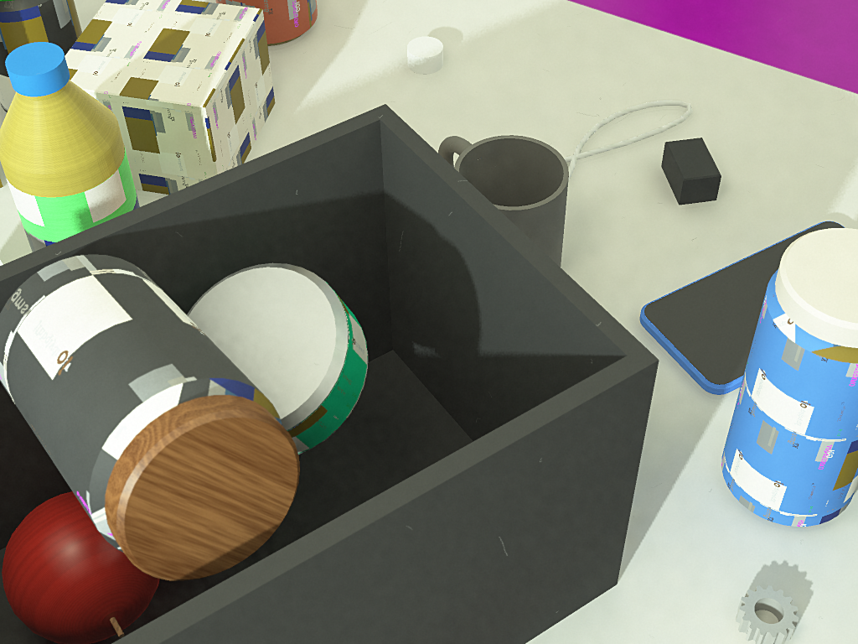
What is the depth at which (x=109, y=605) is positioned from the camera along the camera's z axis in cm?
55.0

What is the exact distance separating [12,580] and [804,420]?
0.366 meters

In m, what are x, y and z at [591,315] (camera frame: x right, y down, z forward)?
(0.066, -0.003, 0.499)

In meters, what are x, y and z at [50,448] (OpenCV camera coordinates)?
(-0.143, 0.048, 0.463)

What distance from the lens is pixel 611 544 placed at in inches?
22.51

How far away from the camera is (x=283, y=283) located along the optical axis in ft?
1.798

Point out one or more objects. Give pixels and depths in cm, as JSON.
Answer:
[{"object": "bottle", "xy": [60, 150], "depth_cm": 64.8}, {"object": "can", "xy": [289, 345], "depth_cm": 53.4}]

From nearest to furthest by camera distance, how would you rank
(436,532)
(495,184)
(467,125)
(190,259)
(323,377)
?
1. (436,532)
2. (323,377)
3. (190,259)
4. (495,184)
5. (467,125)

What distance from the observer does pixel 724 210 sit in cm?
79.1

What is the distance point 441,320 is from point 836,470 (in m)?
0.207

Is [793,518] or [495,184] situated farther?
[495,184]

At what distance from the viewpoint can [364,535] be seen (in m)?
0.436

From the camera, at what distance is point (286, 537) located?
62.6 cm

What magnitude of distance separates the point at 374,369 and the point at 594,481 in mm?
213

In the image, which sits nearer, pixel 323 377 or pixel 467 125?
pixel 323 377

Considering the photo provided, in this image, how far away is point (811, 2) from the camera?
8.344 ft

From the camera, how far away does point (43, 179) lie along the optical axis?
2.142 feet

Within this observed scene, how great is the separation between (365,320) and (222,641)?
28.0cm
